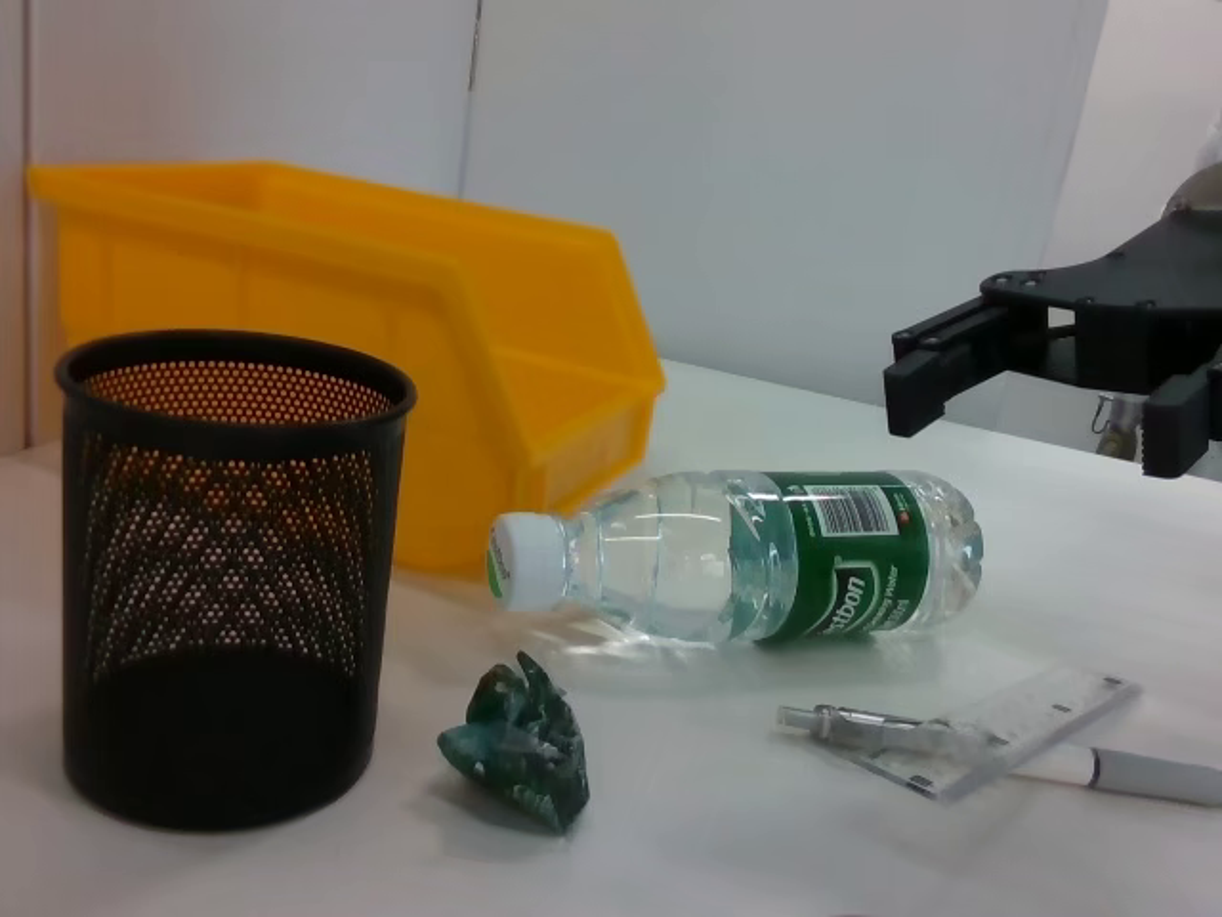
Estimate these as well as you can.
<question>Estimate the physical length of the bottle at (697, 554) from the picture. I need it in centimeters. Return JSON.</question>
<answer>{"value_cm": 17.7}</answer>
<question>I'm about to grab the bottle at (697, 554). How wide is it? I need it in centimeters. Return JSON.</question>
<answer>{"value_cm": 5.8}</answer>
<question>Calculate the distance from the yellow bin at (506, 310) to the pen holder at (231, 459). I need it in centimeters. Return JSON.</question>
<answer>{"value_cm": 28.5}</answer>
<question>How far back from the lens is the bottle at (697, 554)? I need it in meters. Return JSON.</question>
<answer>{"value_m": 0.382}</answer>
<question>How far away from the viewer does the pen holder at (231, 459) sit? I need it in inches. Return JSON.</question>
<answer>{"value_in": 9.9}</answer>
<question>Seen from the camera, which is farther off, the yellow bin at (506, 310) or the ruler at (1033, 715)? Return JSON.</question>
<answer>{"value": "yellow bin"}</answer>
